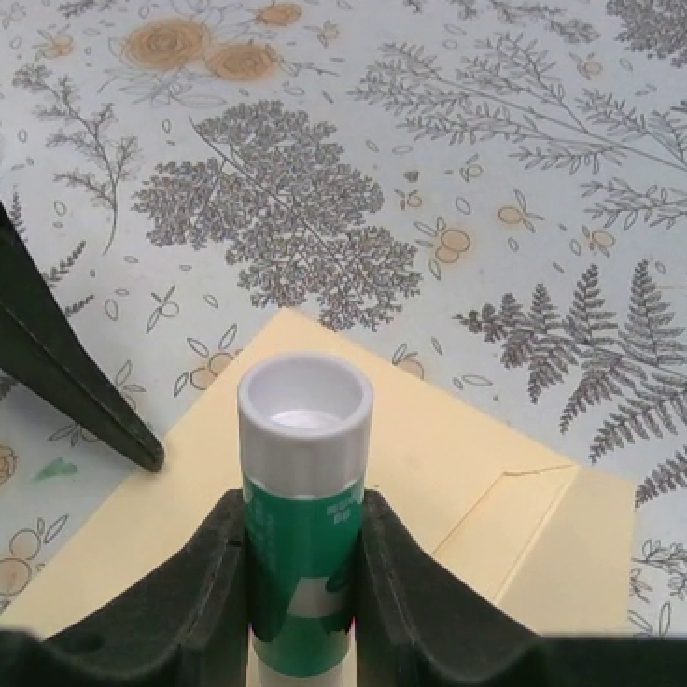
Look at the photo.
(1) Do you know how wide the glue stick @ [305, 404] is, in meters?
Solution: Something like 0.018 m.
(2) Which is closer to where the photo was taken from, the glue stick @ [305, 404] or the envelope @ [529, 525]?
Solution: The glue stick, it seems.
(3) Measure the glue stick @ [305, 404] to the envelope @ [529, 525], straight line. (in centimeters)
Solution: Straight line: 12.0 cm.
